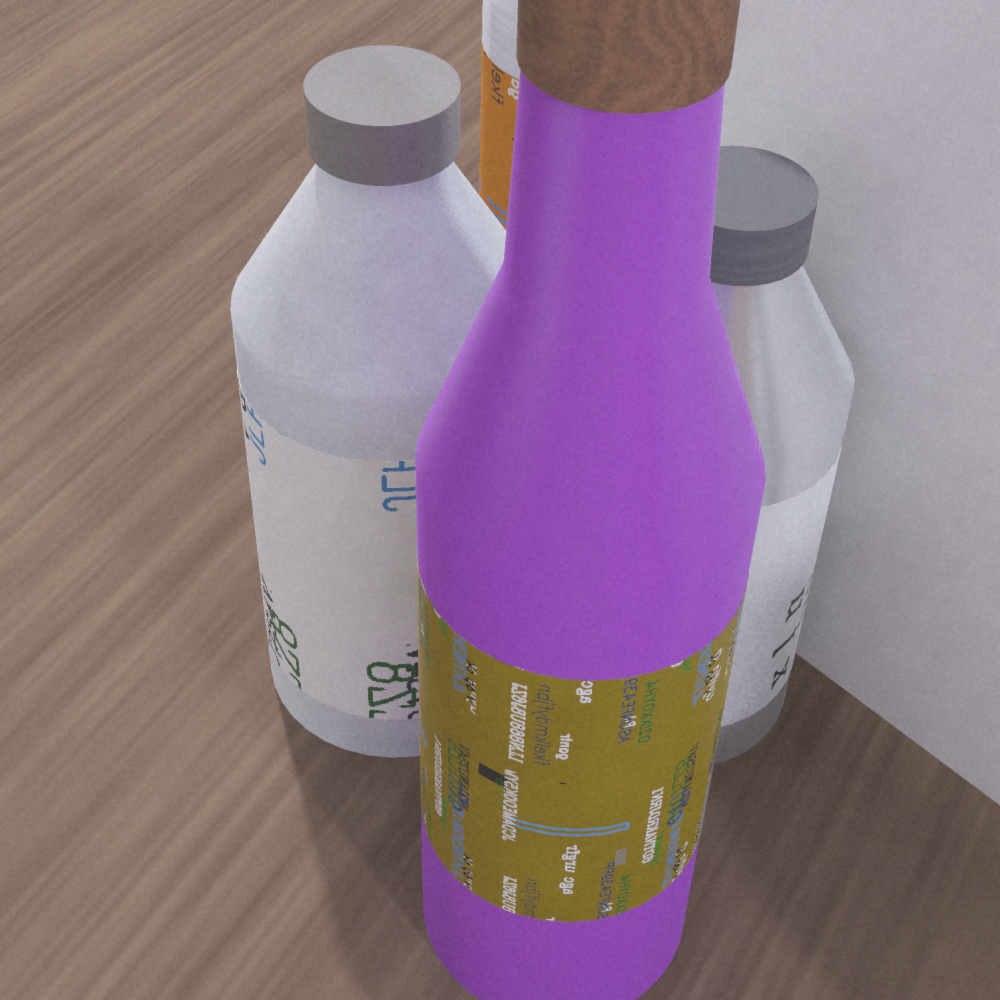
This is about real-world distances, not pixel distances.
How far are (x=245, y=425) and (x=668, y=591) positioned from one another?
5.09 inches

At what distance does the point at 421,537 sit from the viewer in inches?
11.19

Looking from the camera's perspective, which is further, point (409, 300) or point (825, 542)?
point (825, 542)

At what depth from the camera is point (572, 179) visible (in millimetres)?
228

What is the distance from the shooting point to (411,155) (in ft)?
1.016

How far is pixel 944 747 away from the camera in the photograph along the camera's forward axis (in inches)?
15.99

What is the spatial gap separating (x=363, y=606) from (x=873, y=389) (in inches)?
4.86

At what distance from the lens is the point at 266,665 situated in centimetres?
42.7

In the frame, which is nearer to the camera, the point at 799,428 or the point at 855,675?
the point at 799,428

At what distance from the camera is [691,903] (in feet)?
1.243

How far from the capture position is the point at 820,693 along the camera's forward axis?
16.71 inches

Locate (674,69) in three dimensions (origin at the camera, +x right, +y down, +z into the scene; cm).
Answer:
(2.3, -5.6, 21.5)

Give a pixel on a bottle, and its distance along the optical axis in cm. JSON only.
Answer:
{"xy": [586, 521], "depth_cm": 25.6}

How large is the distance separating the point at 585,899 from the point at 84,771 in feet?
0.465

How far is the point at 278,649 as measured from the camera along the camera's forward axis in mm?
402

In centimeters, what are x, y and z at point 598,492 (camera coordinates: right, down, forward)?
(1.5, -0.1, 25.4)

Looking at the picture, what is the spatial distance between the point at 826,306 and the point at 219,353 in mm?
221
